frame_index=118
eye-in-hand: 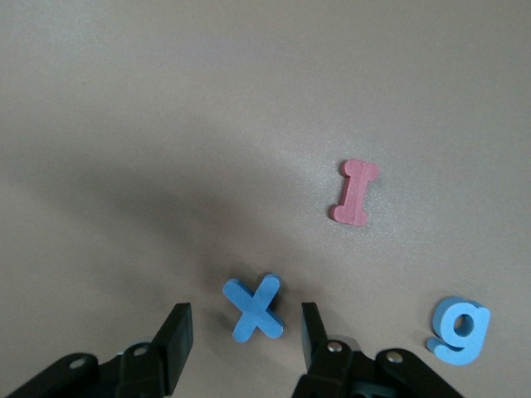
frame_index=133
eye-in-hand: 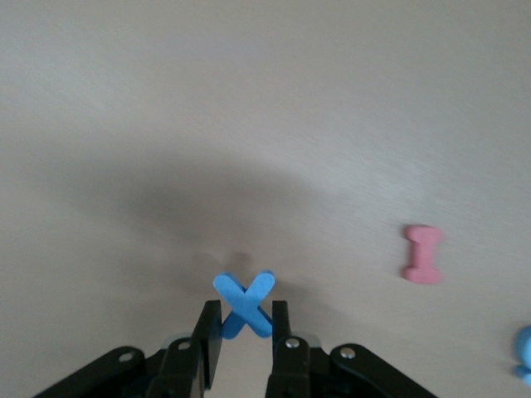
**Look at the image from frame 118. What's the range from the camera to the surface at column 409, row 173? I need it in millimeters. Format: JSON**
{"estimate_mm": 165}

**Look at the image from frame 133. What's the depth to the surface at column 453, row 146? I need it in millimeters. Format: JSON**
{"estimate_mm": 178}

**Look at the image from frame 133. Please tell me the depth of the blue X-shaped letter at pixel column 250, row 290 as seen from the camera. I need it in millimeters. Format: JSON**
{"estimate_mm": 155}

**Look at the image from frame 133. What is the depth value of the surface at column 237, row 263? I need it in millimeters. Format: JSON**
{"estimate_mm": 185}

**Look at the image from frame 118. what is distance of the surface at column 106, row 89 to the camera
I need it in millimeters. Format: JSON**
{"estimate_mm": 164}

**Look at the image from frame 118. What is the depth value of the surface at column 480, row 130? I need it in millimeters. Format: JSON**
{"estimate_mm": 165}

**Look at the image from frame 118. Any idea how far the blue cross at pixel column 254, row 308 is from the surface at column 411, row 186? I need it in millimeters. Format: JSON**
{"estimate_mm": 102}

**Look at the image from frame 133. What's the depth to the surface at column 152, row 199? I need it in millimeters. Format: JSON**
{"estimate_mm": 185}

